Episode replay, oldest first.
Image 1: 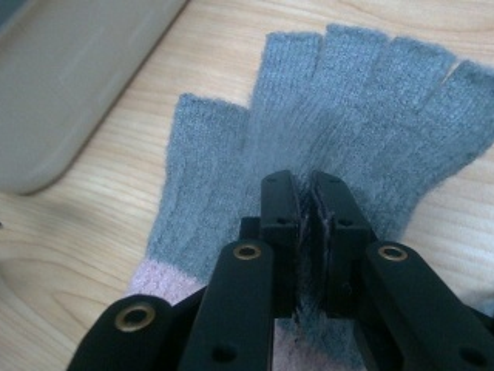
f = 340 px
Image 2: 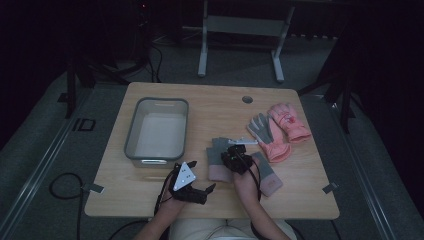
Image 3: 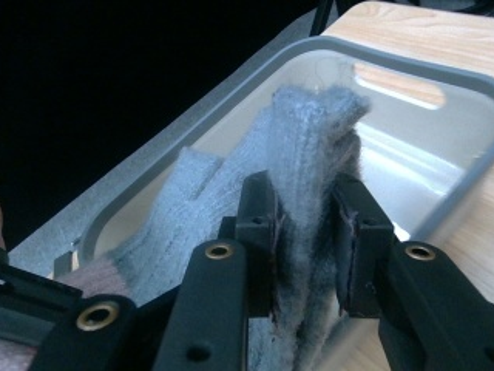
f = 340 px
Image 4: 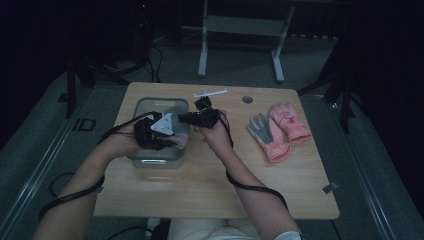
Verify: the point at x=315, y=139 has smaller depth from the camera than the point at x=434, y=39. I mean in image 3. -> yep
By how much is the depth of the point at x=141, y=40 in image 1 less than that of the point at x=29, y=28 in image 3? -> 41.4 cm
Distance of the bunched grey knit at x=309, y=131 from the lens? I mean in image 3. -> roughly 9.2 cm
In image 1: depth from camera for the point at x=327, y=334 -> roughly 8.5 cm
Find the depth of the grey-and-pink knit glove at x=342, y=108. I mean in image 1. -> roughly 10.0 cm
